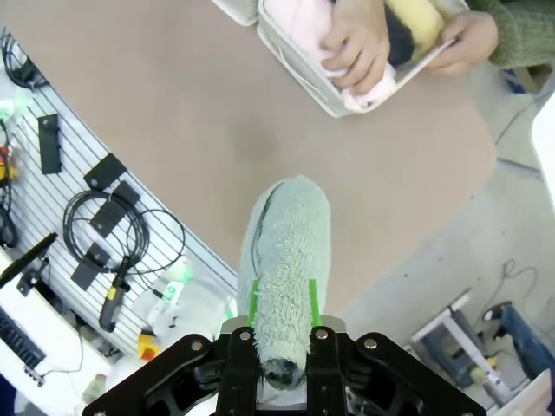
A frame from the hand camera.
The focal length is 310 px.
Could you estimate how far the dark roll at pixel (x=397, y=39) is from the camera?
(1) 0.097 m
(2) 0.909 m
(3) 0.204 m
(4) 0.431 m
(4)
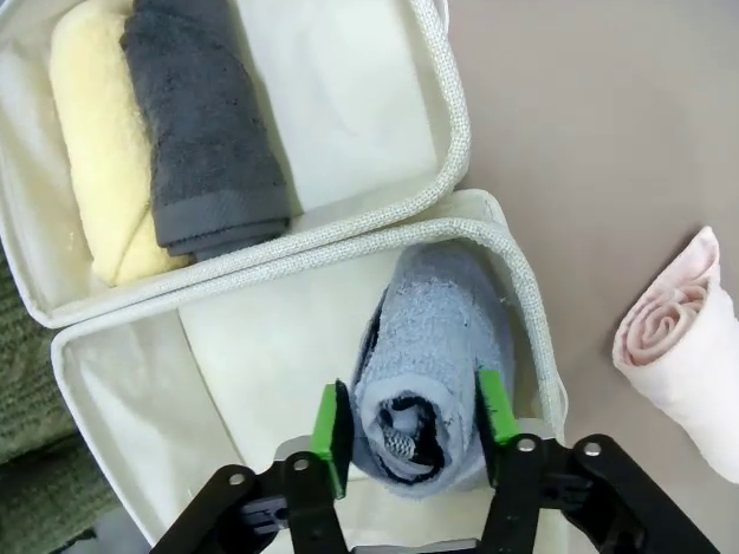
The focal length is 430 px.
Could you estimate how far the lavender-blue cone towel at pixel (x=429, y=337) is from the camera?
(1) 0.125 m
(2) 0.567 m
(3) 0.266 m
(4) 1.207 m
(1)
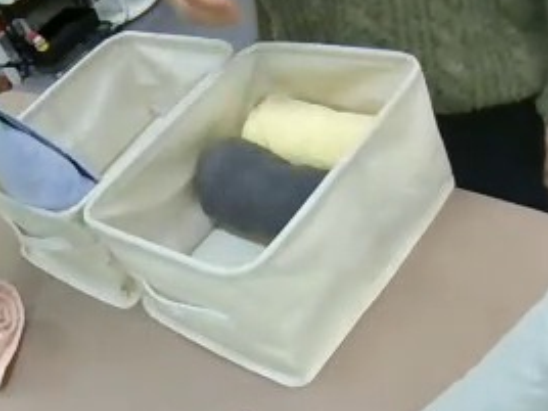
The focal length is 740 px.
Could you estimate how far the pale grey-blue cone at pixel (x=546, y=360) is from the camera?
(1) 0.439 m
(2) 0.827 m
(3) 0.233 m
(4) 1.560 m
(1)
